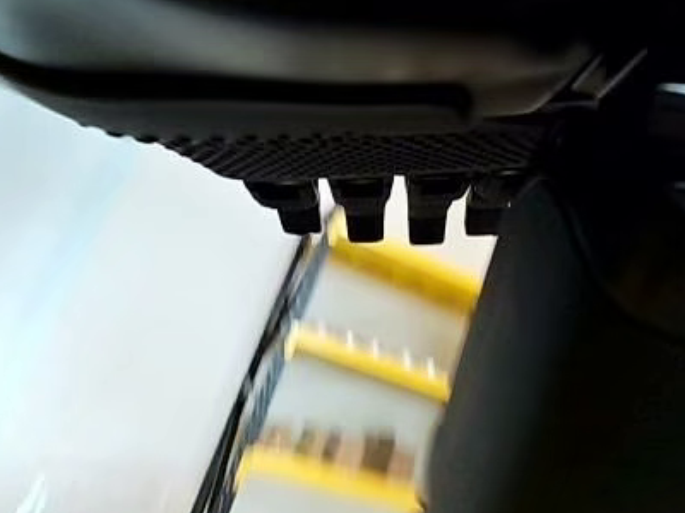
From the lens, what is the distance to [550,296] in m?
0.061

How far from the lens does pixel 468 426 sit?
0.246 ft

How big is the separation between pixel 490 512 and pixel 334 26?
0.066 m

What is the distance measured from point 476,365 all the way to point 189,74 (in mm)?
54

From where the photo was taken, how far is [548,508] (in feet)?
0.221

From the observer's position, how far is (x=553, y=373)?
0.062 metres

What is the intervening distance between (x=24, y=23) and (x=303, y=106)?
0.100 ft

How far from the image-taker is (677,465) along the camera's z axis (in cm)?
6.0

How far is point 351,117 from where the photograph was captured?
0.221ft

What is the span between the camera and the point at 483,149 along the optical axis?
76mm

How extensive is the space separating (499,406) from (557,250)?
2.4cm

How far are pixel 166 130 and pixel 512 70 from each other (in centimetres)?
4.7

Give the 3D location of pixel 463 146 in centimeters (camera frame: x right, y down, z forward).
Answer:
(1.8, -1.6, 7.5)

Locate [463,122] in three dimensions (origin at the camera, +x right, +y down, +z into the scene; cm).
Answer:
(1.6, -1.7, 6.4)

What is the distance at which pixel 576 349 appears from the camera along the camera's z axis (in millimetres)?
59

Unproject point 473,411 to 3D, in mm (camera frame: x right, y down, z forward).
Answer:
(19, 22, 74)

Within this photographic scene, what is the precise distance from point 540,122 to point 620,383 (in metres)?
0.033

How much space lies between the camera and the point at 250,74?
6.2 cm
